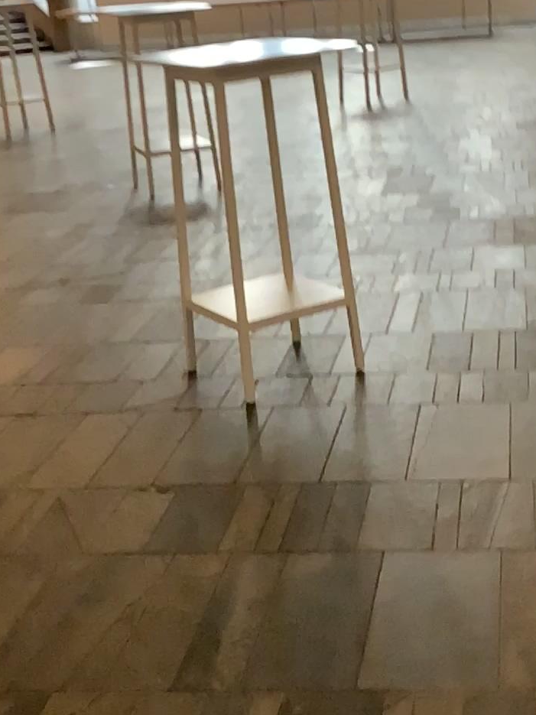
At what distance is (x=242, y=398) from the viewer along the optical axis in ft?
13.8

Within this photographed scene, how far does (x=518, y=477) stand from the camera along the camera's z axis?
3.40 metres

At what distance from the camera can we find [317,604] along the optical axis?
2914 millimetres

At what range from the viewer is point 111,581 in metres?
3.13

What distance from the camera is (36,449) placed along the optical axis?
399 cm

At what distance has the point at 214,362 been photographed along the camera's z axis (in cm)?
456

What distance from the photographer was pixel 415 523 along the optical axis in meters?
3.22
